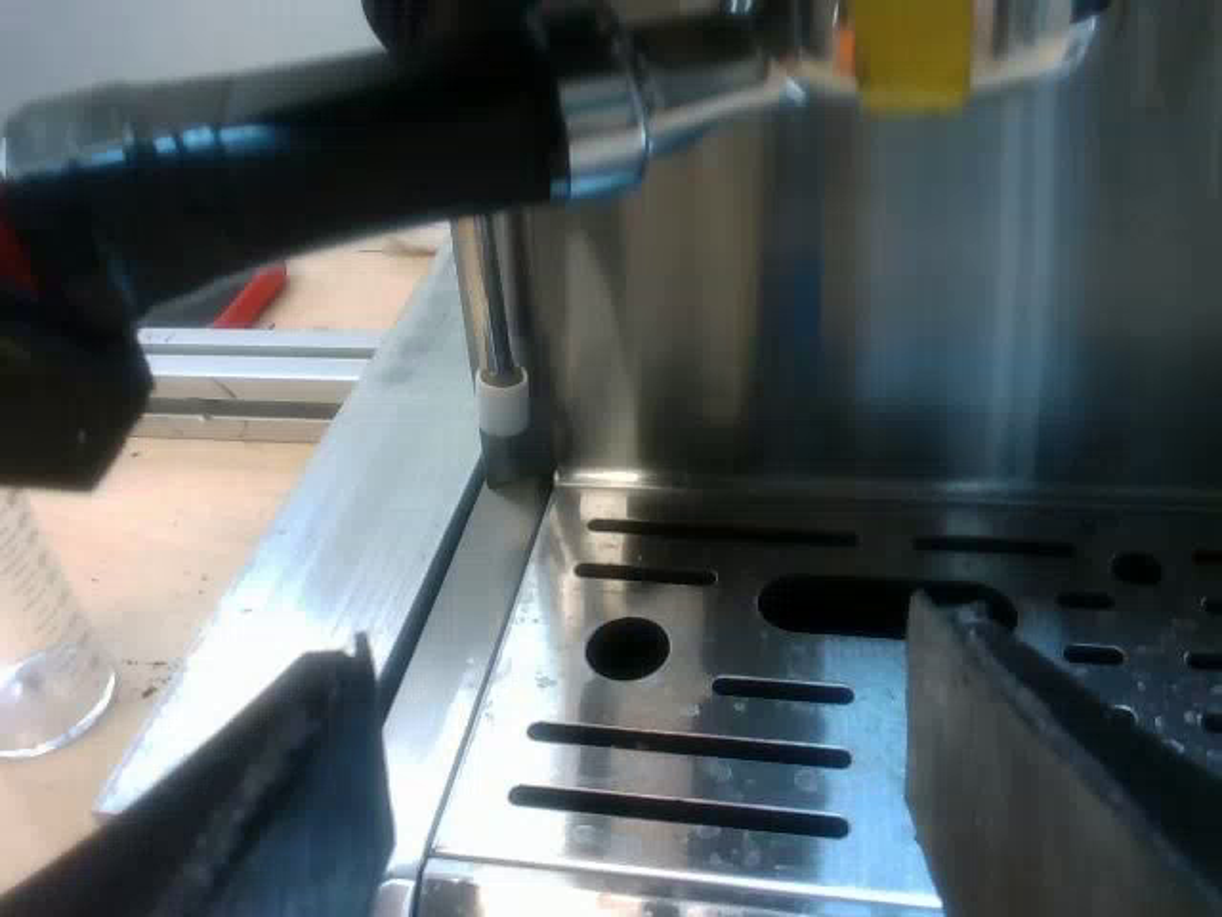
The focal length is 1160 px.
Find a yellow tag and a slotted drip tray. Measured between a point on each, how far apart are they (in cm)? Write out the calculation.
Yellow tag: pixel (913, 48), depth ≈ 16.7 cm
Slotted drip tray: pixel (764, 765), depth ≈ 23.5 cm
Offset in the image plane ≈ 11.9 cm
Depth offset = 23.5 - 16.7 = 6.8 cm
Distance = sqrt(offset in the image plane^2 + depth offset^2) = sqrt(11.9^2 + 6.8^2) = 13.7 cm
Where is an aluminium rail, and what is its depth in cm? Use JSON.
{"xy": [249, 354], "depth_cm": 43.0}
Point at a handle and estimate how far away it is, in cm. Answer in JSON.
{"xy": [344, 153], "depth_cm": 16.2}
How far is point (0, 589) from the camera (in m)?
0.300
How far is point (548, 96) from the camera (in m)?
0.174
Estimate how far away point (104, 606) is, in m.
0.375
